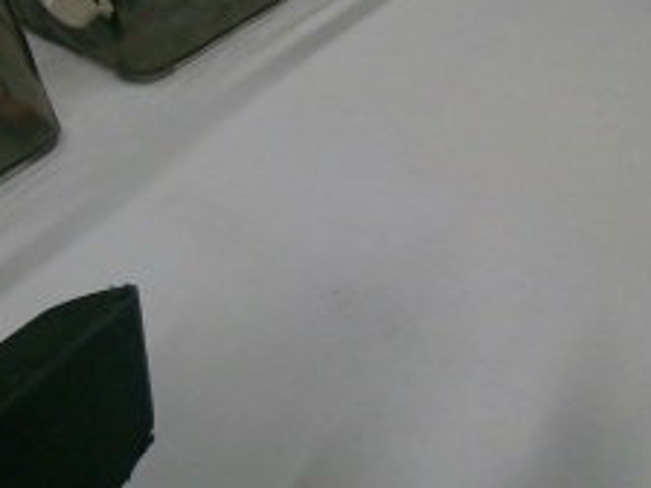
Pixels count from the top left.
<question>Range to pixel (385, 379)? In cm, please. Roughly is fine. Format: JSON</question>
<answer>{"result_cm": 14}</answer>
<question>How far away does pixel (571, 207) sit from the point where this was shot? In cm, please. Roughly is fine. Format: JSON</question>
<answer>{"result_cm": 18}</answer>
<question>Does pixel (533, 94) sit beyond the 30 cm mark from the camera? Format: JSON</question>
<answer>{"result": false}</answer>
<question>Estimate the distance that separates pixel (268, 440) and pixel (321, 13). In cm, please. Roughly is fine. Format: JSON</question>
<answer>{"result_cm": 17}</answer>
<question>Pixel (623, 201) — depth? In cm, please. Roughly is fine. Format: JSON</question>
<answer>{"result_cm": 18}</answer>
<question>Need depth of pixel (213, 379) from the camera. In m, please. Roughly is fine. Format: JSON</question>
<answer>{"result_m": 0.14}</answer>
